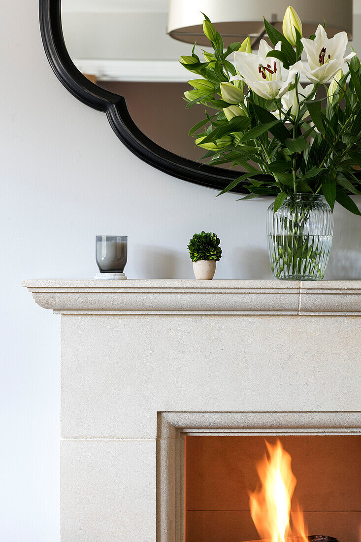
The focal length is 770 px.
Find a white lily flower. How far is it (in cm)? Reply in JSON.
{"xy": [263, 72], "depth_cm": 185.8}
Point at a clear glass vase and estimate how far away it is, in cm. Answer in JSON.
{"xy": [300, 237], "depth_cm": 198.4}
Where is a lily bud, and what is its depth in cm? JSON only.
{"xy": [291, 25], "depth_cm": 192.1}
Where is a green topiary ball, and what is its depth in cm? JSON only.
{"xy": [204, 247], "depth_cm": 206.5}
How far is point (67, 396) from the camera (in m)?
2.017
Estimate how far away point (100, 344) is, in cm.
201.4
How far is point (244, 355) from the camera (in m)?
2.008
